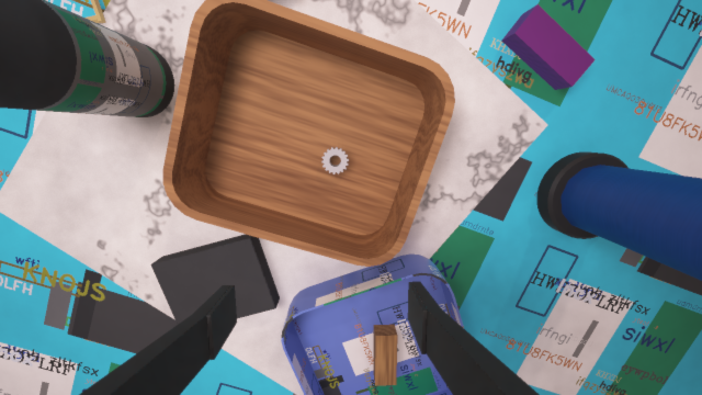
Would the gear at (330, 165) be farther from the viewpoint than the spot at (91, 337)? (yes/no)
no
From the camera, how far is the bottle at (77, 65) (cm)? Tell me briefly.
18.5 centimeters.
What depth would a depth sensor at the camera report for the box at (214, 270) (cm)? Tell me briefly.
The depth is 31.0 centimeters.
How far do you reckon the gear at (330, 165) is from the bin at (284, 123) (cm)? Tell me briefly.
Roughly 6.2 centimeters.
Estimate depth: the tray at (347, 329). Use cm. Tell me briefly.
It's about 35.1 centimeters away.
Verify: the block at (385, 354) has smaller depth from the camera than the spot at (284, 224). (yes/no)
no
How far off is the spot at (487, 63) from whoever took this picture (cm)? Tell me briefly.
Looks like 29.8 centimeters.
